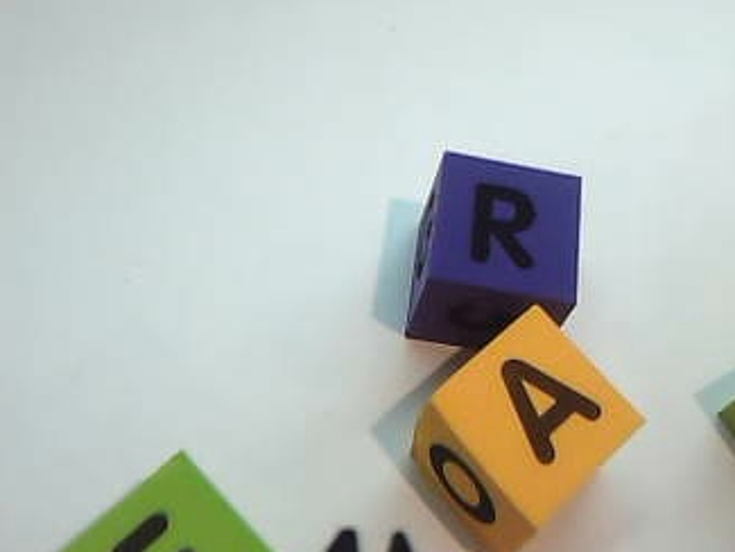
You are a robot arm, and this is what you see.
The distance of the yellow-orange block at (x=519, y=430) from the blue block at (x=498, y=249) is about 60 mm.
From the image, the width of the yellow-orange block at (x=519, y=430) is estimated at 64 mm.
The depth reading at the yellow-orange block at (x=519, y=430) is 305 mm.
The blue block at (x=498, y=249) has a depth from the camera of 336 mm.
